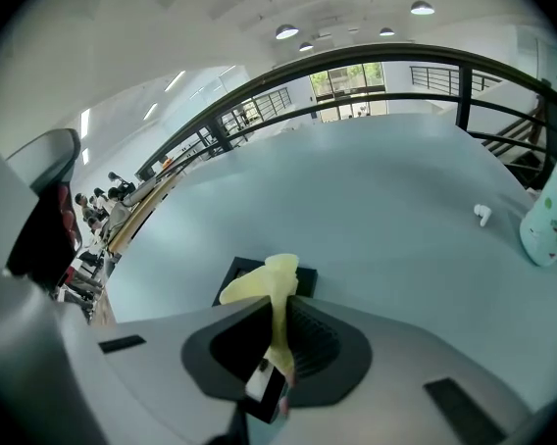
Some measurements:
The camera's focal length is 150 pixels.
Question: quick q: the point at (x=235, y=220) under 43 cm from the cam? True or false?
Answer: True

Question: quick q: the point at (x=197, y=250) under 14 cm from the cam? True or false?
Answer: False

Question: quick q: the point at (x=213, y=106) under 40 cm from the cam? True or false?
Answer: False

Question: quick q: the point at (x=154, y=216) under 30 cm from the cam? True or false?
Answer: False

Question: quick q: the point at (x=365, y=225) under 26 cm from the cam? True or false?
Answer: True

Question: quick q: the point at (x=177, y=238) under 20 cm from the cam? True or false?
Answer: False

